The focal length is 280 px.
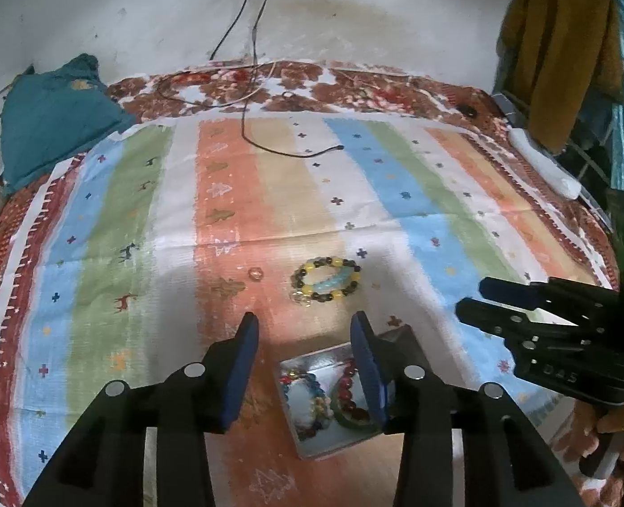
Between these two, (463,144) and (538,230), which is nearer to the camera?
(538,230)

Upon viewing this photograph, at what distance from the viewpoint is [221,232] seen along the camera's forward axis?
1.240ft

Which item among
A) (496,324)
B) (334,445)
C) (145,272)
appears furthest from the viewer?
(145,272)

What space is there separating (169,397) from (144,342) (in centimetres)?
24.7

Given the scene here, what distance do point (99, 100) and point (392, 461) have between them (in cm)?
98.3

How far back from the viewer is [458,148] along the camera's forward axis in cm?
71.8

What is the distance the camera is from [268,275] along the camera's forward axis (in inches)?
13.64

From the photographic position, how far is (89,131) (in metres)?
0.473

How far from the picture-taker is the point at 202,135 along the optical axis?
540 millimetres

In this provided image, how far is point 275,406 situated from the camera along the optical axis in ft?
0.801

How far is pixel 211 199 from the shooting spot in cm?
41.9

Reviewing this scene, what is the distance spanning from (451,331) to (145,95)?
0.971 m

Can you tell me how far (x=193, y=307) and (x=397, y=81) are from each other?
3.437ft

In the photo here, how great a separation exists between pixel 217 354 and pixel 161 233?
33.0 centimetres

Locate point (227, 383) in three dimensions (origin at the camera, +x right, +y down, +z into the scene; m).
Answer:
(-0.026, 0.041, 0.077)

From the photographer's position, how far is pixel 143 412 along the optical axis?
0.061m

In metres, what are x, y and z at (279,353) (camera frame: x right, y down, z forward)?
(-0.035, 0.108, 0.282)

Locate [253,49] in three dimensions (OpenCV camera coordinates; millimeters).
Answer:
(-203, -724, 764)

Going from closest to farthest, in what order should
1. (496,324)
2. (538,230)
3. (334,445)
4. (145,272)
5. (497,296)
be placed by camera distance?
(496,324) → (497,296) → (334,445) → (145,272) → (538,230)

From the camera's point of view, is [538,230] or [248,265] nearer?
[248,265]

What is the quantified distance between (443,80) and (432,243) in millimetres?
1042

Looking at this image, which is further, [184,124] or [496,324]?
[184,124]

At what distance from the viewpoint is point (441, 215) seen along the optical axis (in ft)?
1.569
